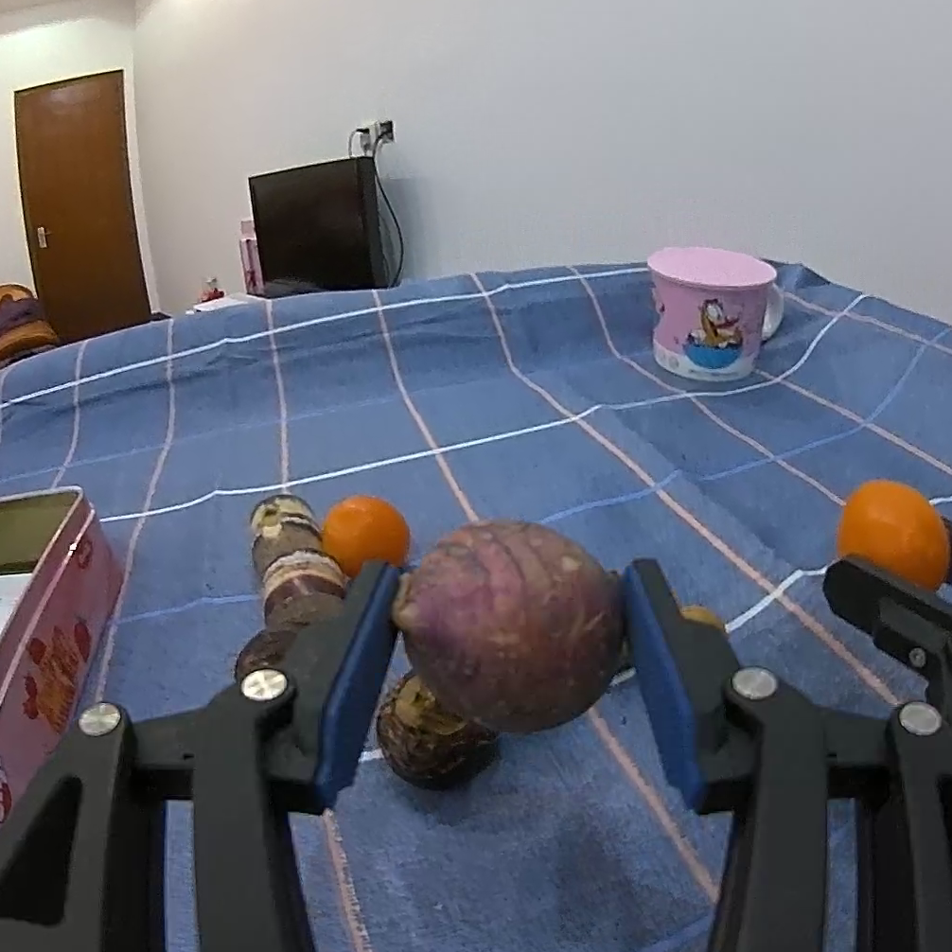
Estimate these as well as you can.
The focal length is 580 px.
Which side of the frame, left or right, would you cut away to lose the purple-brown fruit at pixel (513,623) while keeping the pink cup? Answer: left
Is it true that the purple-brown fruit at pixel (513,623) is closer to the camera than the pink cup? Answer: yes
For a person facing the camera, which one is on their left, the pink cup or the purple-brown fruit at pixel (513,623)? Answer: the pink cup
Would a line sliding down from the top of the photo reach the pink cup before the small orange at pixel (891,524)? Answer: yes
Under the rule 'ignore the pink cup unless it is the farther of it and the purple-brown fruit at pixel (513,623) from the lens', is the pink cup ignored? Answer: no
